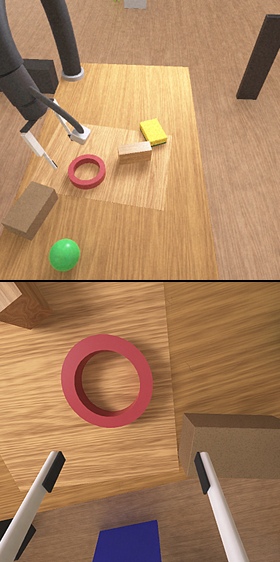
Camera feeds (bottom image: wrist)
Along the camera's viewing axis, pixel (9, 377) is 204 millimeters out.
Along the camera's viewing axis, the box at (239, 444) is 180 millimeters out.
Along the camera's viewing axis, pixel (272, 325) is 180 millimeters out.
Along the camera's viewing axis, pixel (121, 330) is 183 millimeters out.
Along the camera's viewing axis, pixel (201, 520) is 1439 millimeters out.
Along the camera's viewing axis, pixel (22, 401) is 215 millimeters out.
